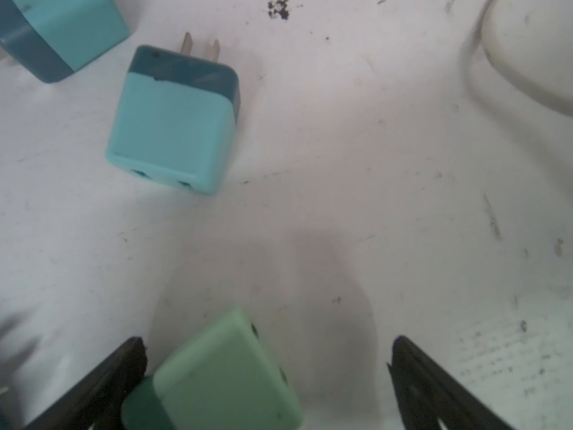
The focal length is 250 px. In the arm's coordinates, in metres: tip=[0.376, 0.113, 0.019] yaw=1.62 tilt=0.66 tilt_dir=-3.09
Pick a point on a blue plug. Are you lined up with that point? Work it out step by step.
Blue plug: at (55, 26)
Where the gripper would land if lowered vertically: (266, 339)
Gap right in the image ≈ -0.082 m
Gap up in the image ≈ 0.116 m
Image right, in the arm's axes = (cos(yaw), sin(yaw)) = (cos(1.62), sin(1.62)) = (-0.049, 0.999)
Image up, in the arm's axes = (-sin(yaw), cos(yaw)) = (-0.999, -0.049)
Move = gap right * image right + gap up * image up = -0.082 * (-0.049, 0.999) + 0.116 * (-0.999, -0.049) = (-0.112, -0.088) m
Target = tip + move = (0.376, 0.113) + (-0.112, -0.088) = (0.264, 0.025) m
Length of the move = sqrt((-0.112)^2 + (-0.088)^2) = 0.142 m
Lined up (within 0.02 m)? 0.142 >= 0.02, so no
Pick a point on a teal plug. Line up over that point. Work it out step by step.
Teal plug: at (179, 102)
Where the gripper would land if lowered vertically: (266, 339)
Gap right in the image ≈ -0.031 m
Gap up in the image ≈ 0.085 m
Image right, in the arm's axes = (cos(yaw), sin(yaw)) = (cos(1.62), sin(1.62)) = (-0.049, 0.999)
Image up, in the arm's axes = (-sin(yaw), cos(yaw)) = (-0.999, -0.049)
Move = gap right * image right + gap up * image up = -0.031 * (-0.049, 0.999) + 0.085 * (-0.999, -0.049) = (-0.083, -0.035) m
Target = tip + move = (0.376, 0.113) + (-0.083, -0.035) = (0.293, 0.078) m
Length of the move = sqrt((-0.083)^2 + (-0.035)^2) = 0.090 m
Lined up already (within 0.02 m)? 0.090 >= 0.02, so no
